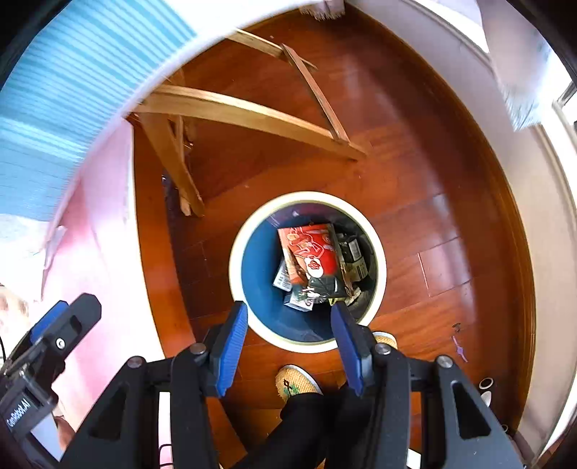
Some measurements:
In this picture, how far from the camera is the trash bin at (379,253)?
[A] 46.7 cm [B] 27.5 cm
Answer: [B]
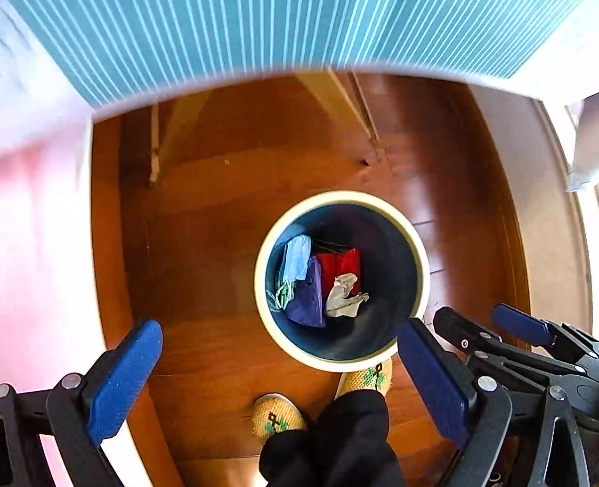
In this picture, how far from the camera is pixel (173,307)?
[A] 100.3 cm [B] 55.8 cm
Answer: [B]
